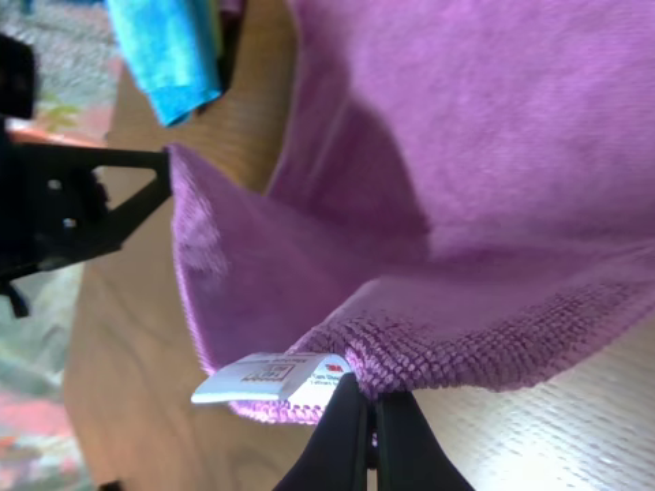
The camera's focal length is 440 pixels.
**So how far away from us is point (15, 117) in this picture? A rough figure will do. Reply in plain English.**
257 millimeters from the camera.

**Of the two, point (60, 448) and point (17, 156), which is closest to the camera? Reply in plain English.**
Point (17, 156) is nearer the lens.

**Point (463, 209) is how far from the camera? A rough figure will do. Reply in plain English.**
Depth: 214 millimeters.

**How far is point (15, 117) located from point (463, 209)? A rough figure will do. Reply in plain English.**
roughly 247 millimeters

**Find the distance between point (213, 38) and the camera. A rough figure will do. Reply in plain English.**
446 millimeters or so.

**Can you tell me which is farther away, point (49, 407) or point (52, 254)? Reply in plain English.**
The farther one is point (49, 407).

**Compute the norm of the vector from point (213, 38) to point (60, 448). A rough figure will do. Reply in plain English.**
I get 1136 millimeters.

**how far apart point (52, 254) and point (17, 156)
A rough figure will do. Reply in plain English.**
About 51 millimeters, straight-line.

